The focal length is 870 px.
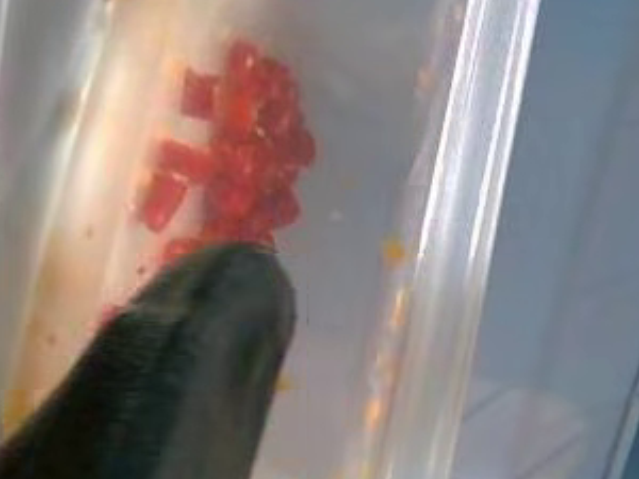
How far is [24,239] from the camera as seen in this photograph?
12.2 centimetres

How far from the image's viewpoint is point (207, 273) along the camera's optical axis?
0.084 m

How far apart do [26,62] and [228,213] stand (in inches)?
1.25

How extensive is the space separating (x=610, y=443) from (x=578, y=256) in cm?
8.6

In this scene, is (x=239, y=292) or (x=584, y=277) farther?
(x=584, y=277)

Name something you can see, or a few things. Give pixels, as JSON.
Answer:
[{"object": "container", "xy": [343, 252]}]

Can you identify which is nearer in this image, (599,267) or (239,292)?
(239,292)

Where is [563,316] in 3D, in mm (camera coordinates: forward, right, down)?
(359, 104, 33)

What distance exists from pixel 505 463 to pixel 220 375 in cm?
31.3

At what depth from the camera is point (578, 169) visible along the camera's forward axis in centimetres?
34.3

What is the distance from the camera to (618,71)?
0.329 meters

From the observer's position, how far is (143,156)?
0.124 metres

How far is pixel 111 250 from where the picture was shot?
0.124 m

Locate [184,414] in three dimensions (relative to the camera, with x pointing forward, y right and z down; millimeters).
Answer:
(72, -11, 14)

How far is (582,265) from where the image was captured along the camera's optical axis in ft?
1.158

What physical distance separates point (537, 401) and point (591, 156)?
0.355ft

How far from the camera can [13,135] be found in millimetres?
117
